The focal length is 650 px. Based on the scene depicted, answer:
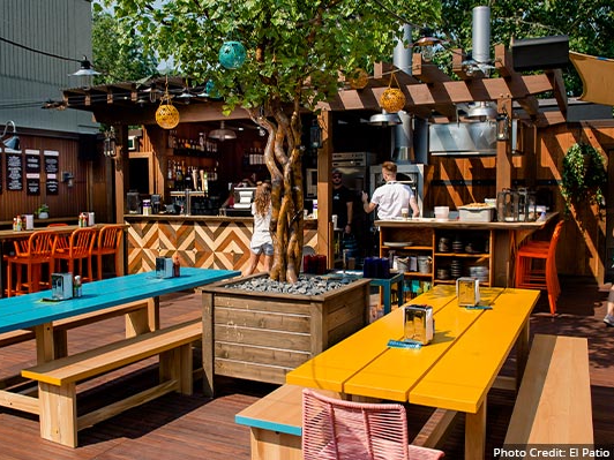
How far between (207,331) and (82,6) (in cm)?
1214

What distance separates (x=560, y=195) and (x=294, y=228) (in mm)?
6599

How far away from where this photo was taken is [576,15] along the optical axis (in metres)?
15.9

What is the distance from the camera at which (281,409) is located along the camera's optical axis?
10.3 feet

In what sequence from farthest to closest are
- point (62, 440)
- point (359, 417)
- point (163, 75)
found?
point (163, 75)
point (62, 440)
point (359, 417)

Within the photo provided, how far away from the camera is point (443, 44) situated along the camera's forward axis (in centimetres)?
623

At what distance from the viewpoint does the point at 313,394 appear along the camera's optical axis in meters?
2.33

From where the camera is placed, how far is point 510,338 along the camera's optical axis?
328 cm

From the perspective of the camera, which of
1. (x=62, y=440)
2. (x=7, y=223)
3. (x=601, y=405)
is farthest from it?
(x=7, y=223)

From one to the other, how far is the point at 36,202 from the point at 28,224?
1.85 m

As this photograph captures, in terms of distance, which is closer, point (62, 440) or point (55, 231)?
point (62, 440)

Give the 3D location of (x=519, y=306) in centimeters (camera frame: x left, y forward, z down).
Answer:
(-135, 418, 48)

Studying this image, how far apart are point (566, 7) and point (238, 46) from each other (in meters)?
14.1

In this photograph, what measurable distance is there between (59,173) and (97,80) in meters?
16.9

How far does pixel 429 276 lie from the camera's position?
7596 millimetres

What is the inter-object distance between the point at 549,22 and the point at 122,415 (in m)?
15.2

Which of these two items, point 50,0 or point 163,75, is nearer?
point 163,75

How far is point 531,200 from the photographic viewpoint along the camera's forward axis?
802 centimetres

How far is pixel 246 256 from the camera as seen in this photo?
30.5 feet

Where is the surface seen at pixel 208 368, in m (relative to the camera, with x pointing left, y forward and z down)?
(0.70, 4.58, 0.99)

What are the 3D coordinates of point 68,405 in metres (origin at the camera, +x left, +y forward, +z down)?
(1.39, 3.70, 1.02)

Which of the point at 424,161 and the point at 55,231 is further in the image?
the point at 424,161

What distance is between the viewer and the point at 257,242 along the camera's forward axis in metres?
7.86
